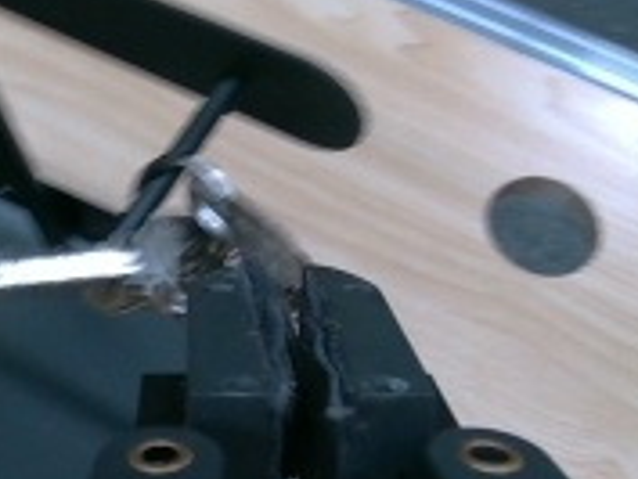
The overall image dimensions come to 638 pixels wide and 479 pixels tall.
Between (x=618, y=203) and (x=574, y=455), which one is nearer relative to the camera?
(x=574, y=455)

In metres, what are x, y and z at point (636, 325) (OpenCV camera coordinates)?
(0.129, 0.036, 0.340)

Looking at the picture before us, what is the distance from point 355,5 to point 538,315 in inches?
7.13

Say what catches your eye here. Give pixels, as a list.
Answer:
- small shiny trinket (164, 250)

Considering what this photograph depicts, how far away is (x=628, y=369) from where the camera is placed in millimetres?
330

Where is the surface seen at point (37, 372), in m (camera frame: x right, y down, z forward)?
(-0.113, 0.053, 0.300)

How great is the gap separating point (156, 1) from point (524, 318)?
234 mm

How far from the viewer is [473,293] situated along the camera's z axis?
339 millimetres

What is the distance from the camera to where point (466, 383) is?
0.320 m

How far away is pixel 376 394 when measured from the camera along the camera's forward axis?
7.9 cm

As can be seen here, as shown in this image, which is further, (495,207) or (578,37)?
(578,37)

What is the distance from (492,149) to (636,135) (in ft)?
0.223

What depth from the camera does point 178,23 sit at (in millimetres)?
147

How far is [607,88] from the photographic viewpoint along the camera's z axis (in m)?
0.398

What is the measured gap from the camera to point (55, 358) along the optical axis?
30.3cm

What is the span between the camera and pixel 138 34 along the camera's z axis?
15.4 centimetres

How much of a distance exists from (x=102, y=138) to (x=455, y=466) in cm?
31.4

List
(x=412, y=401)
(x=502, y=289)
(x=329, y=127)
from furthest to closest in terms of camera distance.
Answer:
(x=502, y=289) > (x=329, y=127) > (x=412, y=401)
